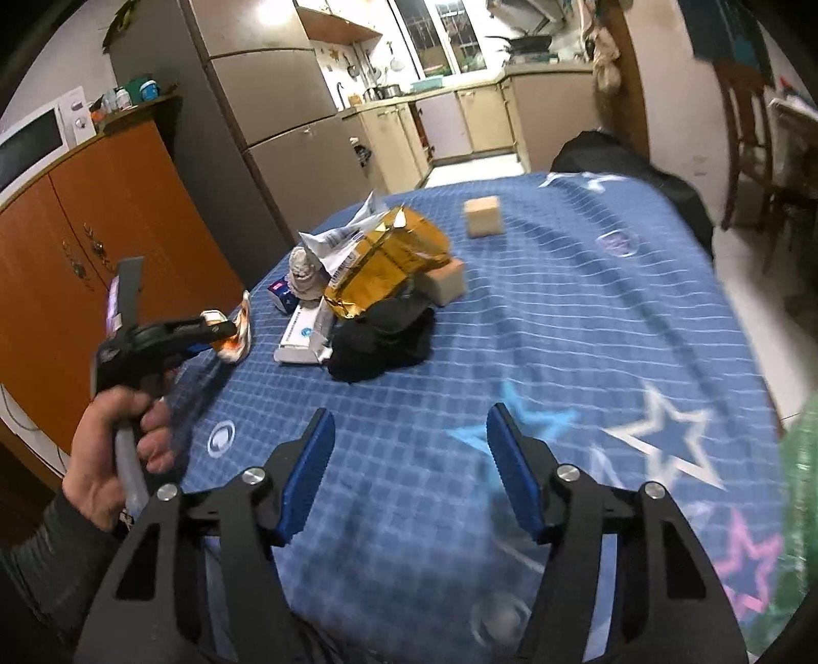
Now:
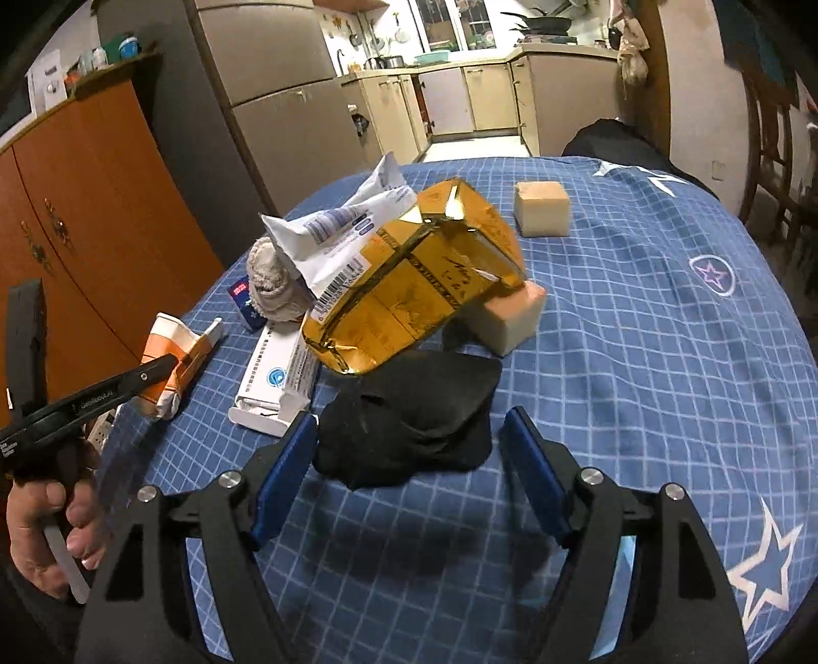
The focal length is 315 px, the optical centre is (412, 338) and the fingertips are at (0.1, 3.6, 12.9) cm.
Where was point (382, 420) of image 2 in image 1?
[365, 330]
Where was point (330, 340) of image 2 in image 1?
[339, 299]
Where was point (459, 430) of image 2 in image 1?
[406, 332]
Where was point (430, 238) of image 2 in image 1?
[390, 238]
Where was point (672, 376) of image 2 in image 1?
[559, 307]
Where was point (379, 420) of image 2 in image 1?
[364, 331]
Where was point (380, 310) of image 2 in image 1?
[366, 280]
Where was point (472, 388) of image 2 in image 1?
[412, 308]
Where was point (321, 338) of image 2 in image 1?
[334, 297]
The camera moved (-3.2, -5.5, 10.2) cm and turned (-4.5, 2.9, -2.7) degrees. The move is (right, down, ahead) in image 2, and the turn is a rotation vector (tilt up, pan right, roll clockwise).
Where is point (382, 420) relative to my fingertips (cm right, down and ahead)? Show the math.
Same point in image 1: (365, 330)
Lens distortion: small
Corrected for the turn = (365, 330) rotated by (4.5, -2.9, 2.7) degrees = (349, 302)
Shift in y = 302 - 420 = -118 px
Pixels from centre = 302 - 338 = -36 px
Depth = (focal length * move down - pixels from centre * move ahead) / shift = (315 * (-5.5) - (-36) * 10.2) / (-118) = (-1732.5 - (-367.2)) / (-118) = -1365.3 / (-118) = 11.6 cm
Right of the camera = (x - centre x) * depth / focal length = (382 - 412) * 11.6 / 315 = -1.1 cm
Down from the camera = (y - centre y) * depth / focal length = (420 - 338) * 11.6 / 315 = 3.0 cm
Offset = (right, down, depth) - fingertips = (-1.1, 3.0, 11.6) - (0.1, 3.6, 12.9) = (-1.2, -0.6, -1.3) cm
Between the fingers? yes
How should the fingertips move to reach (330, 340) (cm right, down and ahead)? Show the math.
Same point in image 1: (339, 299)
Lens distortion: small
Corrected for the turn = (339, 299) rotated by (4.5, -2.9, 2.7) degrees = (323, 269)
Shift in y = 269 - 340 = -71 px
Pixels from centre = 269 - 338 = -69 px
Depth = (focal length * move down - pixels from centre * move ahead) / shift = (315 * (-5.5) - (-69) * 10.2) / (-71) = (-1732.5 - (-703.8)) / (-71) = -1028.7 / (-71) = 14.5 cm
Right of the camera = (x - centre x) * depth / focal length = (330 - 412) * 14.5 / 315 = -3.8 cm
Down from the camera = (y - centre y) * depth / focal length = (340 - 338) * 14.5 / 315 = 0.1 cm
Offset = (right, down, depth) - fingertips = (-3.8, 0.1, 14.5) - (0.1, 3.6, 12.9) = (-3.9, -3.5, 1.6) cm
Between the fingers? no
